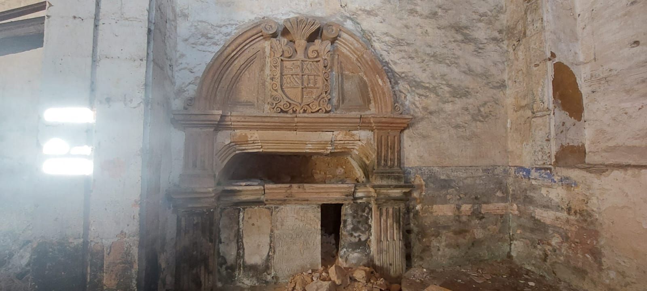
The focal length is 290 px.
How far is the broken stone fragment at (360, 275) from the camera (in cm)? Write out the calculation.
Endpoints: (351, 274), (371, 274)
Physical size ≈ 21.0 cm
Size in the image = 371 - 351 = 20 px
Distance = focal length · physical size / size in the image = 290 · 21.0 / 20 = 304.5 cm
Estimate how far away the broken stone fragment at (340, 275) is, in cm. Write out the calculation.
Endpoints: (328, 268), (348, 284)
Physical size ≈ 26.2 cm
Size in the image = √((348 - 328)² + (284 - 268)²) = 26 px
Distance = focal length · physical size / size in the image = 290 · 26.2 / 26 = 292.2 cm
